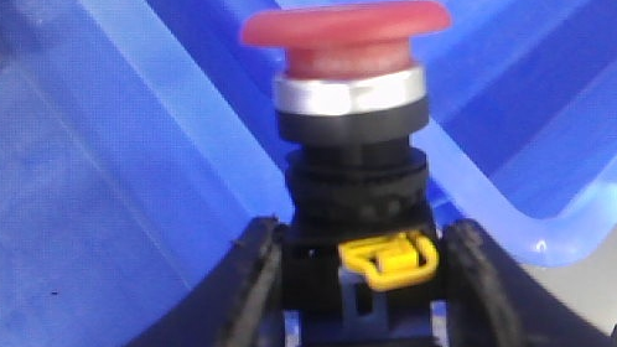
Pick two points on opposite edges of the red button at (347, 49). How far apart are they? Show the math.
True size ≈ 1.3 cm
Opposite edges: (344, 6), (349, 78)
Size in pixels = √((349 − 344)² + (78 − 6)²) = 72 px
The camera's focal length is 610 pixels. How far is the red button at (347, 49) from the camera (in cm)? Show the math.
Distance = focal length × true size ÷ size in pixels = 610 × 1.3 ÷ 72 = 11.0 cm
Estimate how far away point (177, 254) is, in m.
0.295
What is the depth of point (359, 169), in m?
0.112
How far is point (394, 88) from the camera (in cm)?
10.8
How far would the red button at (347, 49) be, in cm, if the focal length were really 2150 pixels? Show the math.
Distance = focal length × true size ÷ size in pixels = 2150 × 1.3 ÷ 72 = 38.8 cm
